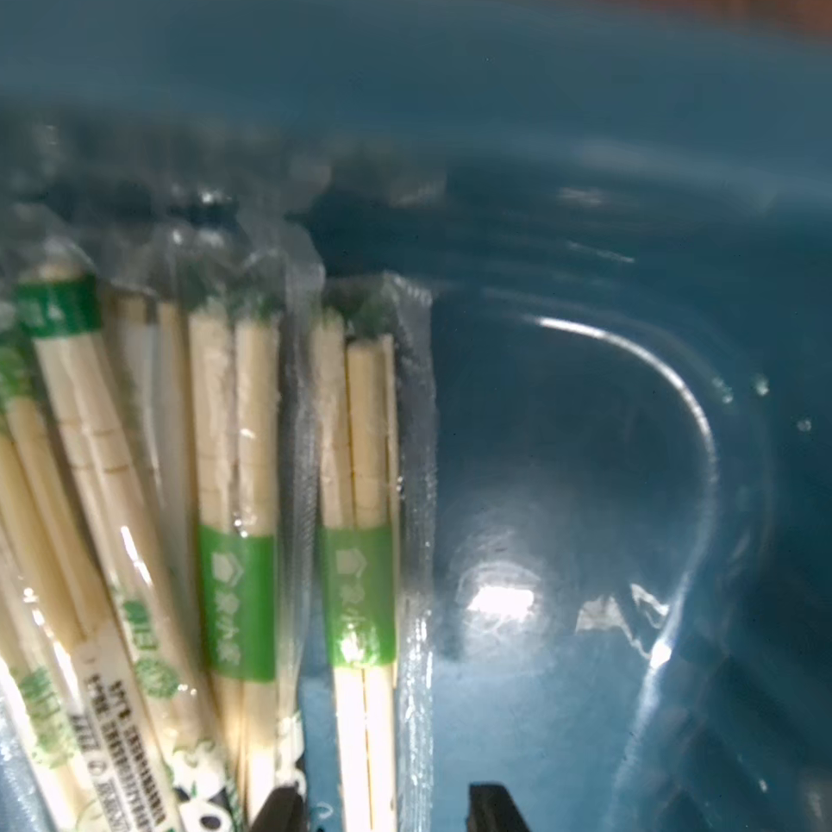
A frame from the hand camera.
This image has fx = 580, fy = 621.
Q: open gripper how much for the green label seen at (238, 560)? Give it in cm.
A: 1.1
